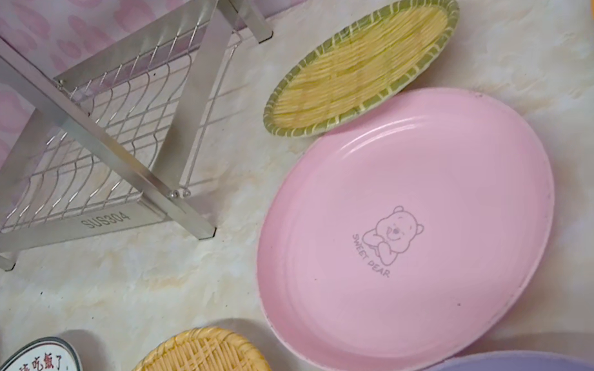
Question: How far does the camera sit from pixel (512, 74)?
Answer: 327 mm.

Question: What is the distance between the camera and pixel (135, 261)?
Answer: 458 mm.

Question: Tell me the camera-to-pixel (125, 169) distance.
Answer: 350 mm.

